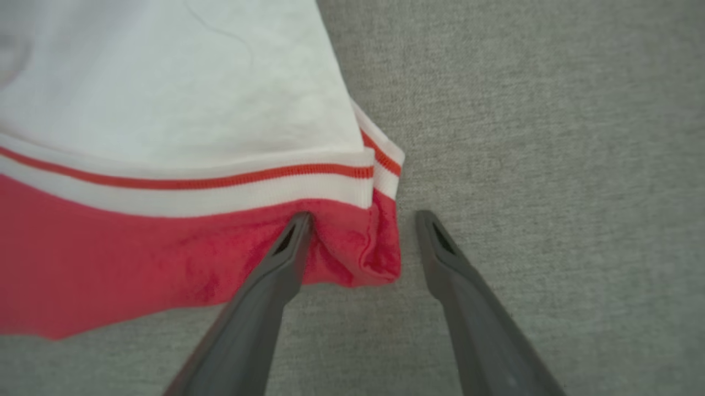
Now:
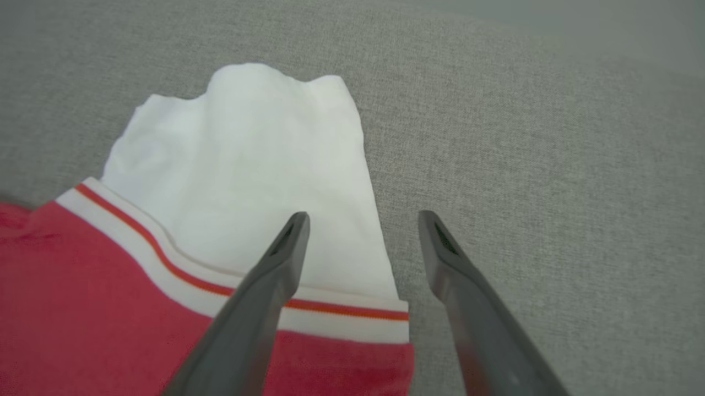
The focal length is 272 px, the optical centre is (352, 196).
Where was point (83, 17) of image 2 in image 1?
out of view
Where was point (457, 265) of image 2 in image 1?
on the gripper
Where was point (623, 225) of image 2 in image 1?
out of view
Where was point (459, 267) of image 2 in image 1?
on the gripper
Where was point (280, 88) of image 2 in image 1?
out of view
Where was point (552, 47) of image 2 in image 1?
out of view
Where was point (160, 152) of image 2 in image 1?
out of view
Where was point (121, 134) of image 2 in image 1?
out of view
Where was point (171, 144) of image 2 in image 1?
out of view
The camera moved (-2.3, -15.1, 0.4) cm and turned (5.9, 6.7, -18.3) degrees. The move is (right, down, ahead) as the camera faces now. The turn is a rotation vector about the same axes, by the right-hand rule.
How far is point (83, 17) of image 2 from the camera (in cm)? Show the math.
Match in image 1: out of view, so can't triangulate
Depth by eye ≈ 15.4 cm
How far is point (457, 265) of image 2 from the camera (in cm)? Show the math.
Match in image 1: it moves with the camera, so can't triangulate
Depth by eye ≈ 8.1 cm
